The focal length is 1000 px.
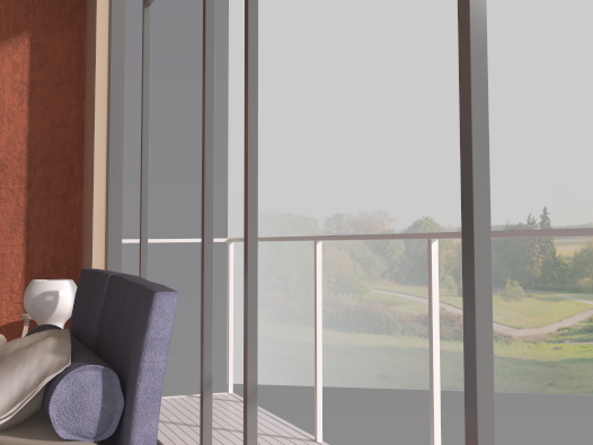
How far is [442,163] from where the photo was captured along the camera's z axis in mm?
22870

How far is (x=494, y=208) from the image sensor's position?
2240 centimetres

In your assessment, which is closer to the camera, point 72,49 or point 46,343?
point 46,343

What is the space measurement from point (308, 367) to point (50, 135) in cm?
1765

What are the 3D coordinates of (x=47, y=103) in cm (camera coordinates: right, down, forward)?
(-168, -82, 695)

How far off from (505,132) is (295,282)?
242 inches

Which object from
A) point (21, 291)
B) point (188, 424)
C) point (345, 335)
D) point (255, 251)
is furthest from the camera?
point (345, 335)

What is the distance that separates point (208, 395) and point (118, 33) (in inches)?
130

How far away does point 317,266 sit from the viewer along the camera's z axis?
502 centimetres

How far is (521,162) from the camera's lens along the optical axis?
72.8 ft

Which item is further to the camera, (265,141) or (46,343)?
(265,141)

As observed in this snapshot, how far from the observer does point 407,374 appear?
2312 cm

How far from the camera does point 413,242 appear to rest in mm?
23104

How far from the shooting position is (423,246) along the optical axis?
23011 mm

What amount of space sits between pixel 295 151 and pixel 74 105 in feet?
56.8

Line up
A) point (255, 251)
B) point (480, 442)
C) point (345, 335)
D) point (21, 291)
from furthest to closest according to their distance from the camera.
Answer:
point (345, 335) > point (21, 291) > point (255, 251) > point (480, 442)

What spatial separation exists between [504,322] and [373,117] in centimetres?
565

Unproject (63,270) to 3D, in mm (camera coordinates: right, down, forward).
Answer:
(-1558, 318, 6966)

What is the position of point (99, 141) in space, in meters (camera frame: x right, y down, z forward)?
(-1.24, -0.52, 6.47)

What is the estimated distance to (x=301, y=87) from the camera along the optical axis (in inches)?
953

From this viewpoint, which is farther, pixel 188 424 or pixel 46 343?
pixel 188 424

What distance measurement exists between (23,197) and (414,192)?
16.9 m

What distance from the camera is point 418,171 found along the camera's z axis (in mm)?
23077
